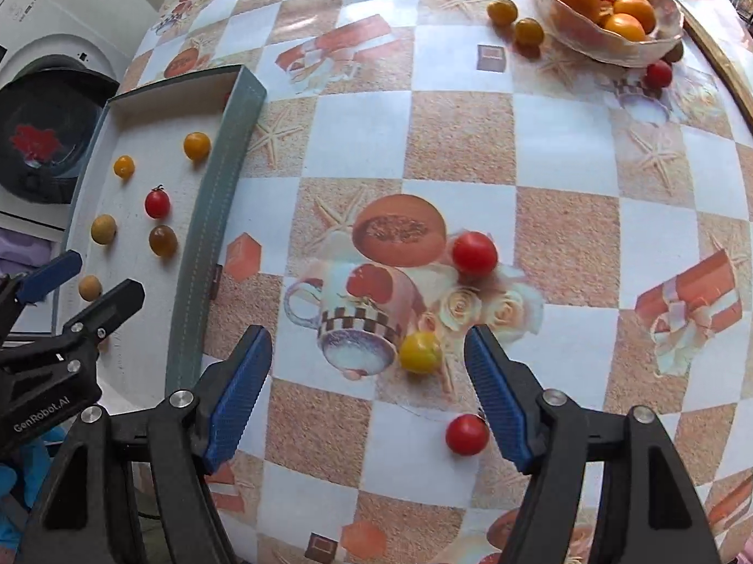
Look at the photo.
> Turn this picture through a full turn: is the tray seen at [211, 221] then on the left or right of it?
Left.
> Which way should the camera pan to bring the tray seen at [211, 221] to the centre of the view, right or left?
Left.
